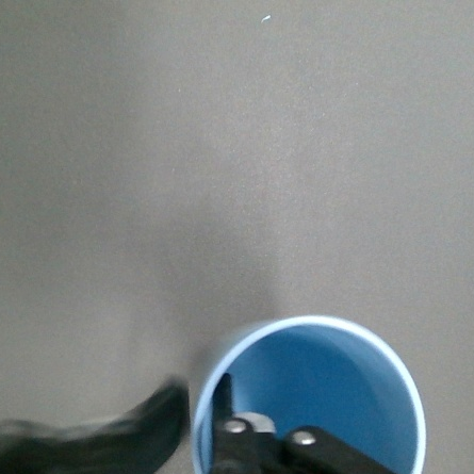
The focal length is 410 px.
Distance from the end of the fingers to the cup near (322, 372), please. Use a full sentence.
The distance from the fingertips to the cup is 3.3in.
